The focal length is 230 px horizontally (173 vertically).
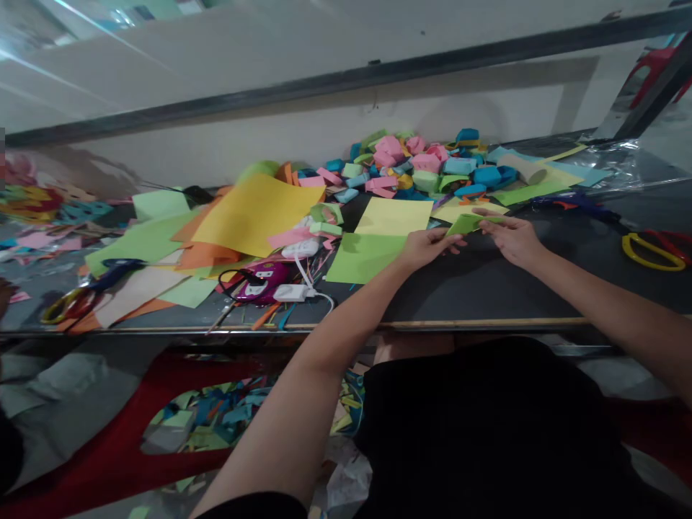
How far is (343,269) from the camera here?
1.484 ft

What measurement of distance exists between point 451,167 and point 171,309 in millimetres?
700

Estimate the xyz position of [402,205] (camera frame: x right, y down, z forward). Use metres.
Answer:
(0.126, -0.160, 0.494)

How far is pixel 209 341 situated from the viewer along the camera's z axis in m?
1.227

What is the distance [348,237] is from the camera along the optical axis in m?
0.501

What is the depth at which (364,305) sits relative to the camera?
32.0cm

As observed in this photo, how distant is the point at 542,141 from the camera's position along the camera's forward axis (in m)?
0.542

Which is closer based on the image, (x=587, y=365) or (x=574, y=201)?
(x=574, y=201)

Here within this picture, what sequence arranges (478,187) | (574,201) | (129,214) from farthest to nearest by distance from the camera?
(129,214), (478,187), (574,201)

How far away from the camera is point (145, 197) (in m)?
0.831

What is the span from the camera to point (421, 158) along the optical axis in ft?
1.653

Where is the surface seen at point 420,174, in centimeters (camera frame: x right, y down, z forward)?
(17.3, -26.3, 50.8)

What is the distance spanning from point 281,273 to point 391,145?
0.454m

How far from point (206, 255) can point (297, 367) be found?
0.416 metres

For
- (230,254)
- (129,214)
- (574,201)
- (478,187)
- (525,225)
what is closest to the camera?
(525,225)

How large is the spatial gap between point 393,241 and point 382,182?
19.0 cm

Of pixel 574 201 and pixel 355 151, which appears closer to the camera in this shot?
pixel 574 201

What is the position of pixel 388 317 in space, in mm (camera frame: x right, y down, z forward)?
(68, 119, 351)

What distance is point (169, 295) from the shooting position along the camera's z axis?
22.45 inches

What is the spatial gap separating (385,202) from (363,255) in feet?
0.587

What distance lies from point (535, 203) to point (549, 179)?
0.472 ft

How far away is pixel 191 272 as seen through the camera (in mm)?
594
